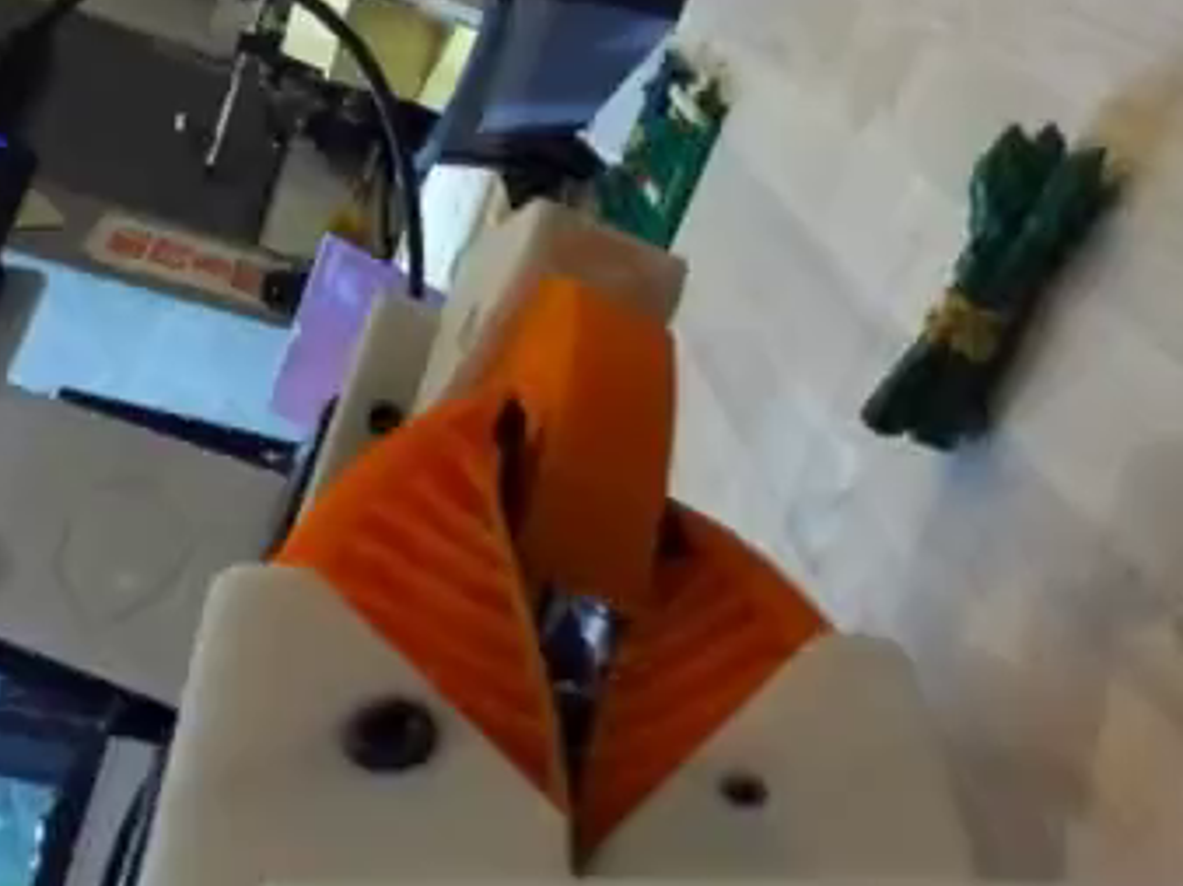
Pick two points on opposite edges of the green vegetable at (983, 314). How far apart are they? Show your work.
Physical span ≈ 9.6 cm
Edge pixels: (924, 443), (1066, 138)
Apparent span = √((1066 − 924)² + (443 − 138)²) = 336 px
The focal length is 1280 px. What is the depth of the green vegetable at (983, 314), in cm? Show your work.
Depth = focal length × physical span ÷ apparent span = 1280 × 9.6 ÷ 336 = 36.6 cm
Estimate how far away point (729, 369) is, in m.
0.589
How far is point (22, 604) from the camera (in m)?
0.298
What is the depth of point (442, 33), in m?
2.560
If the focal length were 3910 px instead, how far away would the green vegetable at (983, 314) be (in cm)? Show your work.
Depth = focal length × physical span ÷ apparent span = 3910 × 9.6 ÷ 336 = 111.7 cm
